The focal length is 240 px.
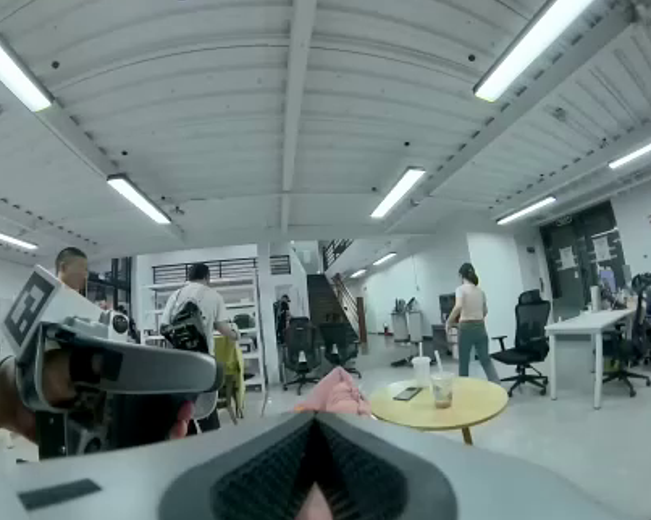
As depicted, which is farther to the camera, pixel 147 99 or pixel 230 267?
pixel 230 267

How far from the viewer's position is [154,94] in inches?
61.20

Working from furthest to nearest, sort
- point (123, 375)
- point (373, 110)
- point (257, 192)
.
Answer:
point (257, 192), point (373, 110), point (123, 375)

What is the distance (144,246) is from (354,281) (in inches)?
162.10

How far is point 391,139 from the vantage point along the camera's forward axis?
8.376 feet

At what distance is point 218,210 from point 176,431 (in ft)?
12.454

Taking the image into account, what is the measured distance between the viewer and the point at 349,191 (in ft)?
11.560

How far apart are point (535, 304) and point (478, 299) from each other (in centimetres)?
75.4

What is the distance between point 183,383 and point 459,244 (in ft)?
16.498

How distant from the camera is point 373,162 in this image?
2927 mm

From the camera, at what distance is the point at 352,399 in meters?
0.708

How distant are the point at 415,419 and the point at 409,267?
190.20 inches

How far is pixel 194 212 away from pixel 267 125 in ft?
6.419

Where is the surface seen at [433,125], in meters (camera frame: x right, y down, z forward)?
(1.112, -1.432, 2.328)

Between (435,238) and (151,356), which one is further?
(435,238)

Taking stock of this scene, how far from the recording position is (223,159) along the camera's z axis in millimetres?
2510

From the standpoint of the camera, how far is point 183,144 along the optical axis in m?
2.176

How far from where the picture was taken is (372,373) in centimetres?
394.6

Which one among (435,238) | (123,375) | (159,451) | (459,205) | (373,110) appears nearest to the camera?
(159,451)

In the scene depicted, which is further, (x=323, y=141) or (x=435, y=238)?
(x=435, y=238)

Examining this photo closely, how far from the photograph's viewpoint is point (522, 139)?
2423 mm

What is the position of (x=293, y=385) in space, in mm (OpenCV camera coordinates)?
(-524, 1999, 3566)

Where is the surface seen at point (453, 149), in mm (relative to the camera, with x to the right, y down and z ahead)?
(1525, -1375, 2705)
